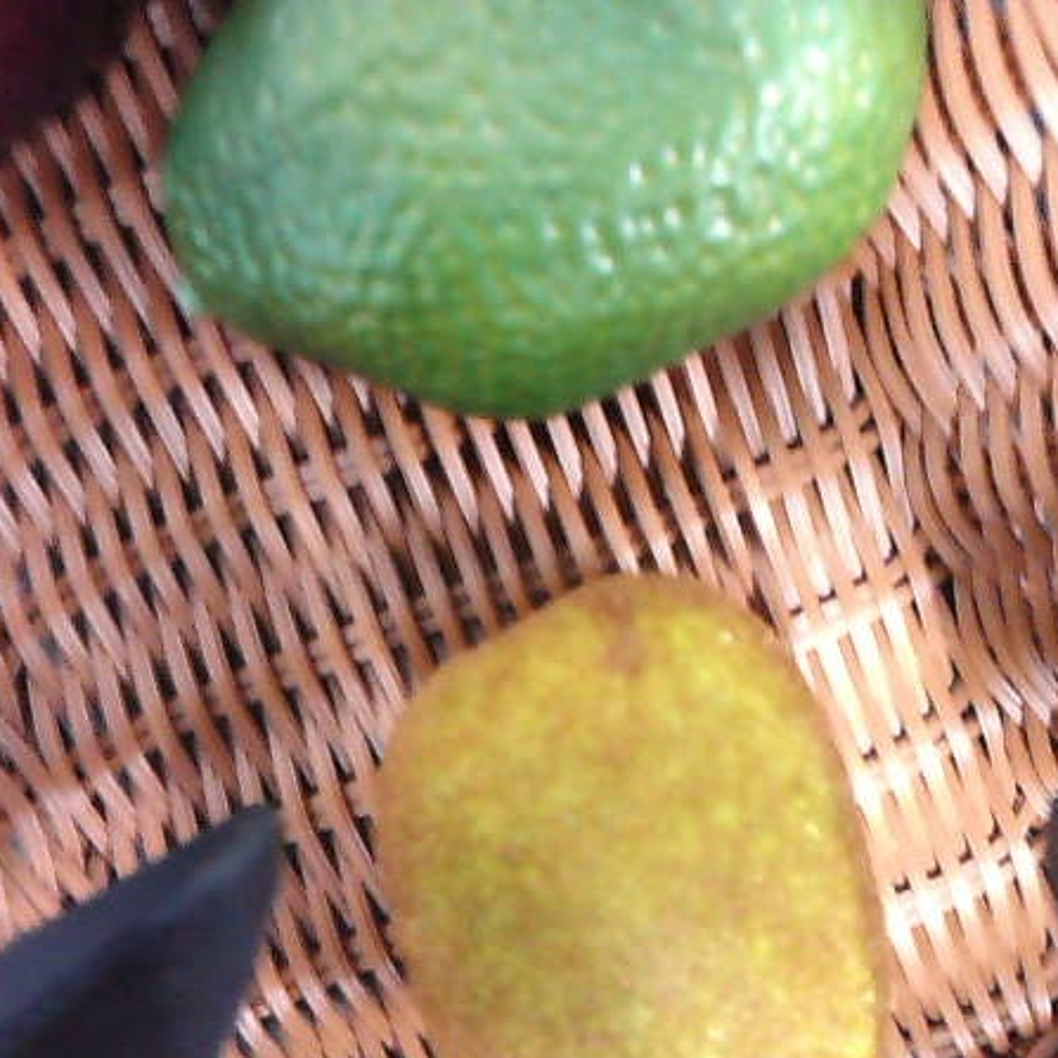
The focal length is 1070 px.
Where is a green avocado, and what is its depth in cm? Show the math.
Position in the image: (543, 178)
Edges: (162, 209), (881, 209)
Span in pixels = 881 − 162 = 719 px
True span ≈ 7.5 cm
Depth = focal length × true span ÷ span in pixels = 1070 × 7.5 ÷ 719 = 11.2 cm
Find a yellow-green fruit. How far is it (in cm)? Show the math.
Position in the image: (637, 865)
Edges: (382, 855), (865, 855)
Span in pixels = 865 − 382 = 483 px
True span ≈ 5.6 cm
Depth = focal length × true span ÷ span in pixels = 1070 × 5.6 ÷ 483 = 12.4 cm
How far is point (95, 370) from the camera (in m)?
0.150
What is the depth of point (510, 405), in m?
0.119
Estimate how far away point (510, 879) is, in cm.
11.6
